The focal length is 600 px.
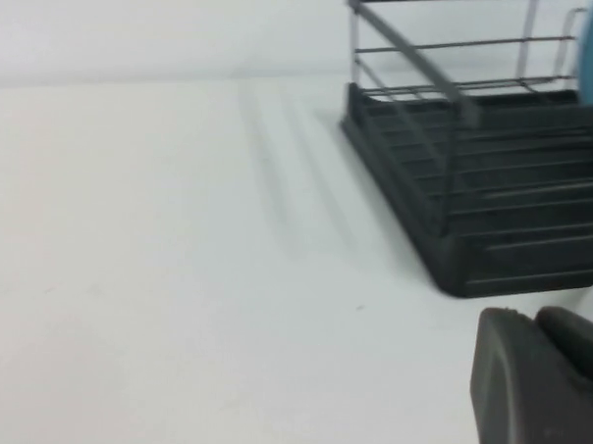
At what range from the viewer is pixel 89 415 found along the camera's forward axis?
13.62 inches

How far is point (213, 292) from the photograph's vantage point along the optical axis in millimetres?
436

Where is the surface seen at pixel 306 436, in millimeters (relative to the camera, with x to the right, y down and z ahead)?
(6, 117, 325)

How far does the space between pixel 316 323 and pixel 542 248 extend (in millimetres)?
169

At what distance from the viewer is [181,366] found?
375mm

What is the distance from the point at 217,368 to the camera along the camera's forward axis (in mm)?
372

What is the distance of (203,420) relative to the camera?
1.105 ft

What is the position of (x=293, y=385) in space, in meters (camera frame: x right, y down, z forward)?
(-0.002, 0.098, 0.356)

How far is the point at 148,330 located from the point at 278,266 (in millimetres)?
109

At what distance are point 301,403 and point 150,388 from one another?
92 mm

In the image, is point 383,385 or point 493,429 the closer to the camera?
point 493,429

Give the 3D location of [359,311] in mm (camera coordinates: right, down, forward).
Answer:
(44, 62, 412)

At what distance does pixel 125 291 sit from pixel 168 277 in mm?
32

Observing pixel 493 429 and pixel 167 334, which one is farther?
pixel 167 334

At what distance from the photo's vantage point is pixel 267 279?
44.6 cm

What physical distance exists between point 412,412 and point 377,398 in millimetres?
21

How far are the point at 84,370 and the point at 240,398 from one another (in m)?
0.104

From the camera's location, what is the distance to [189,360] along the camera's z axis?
0.379 m

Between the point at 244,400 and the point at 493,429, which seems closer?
the point at 493,429

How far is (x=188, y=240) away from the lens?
1.633 feet

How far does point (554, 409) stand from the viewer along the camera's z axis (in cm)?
8.1
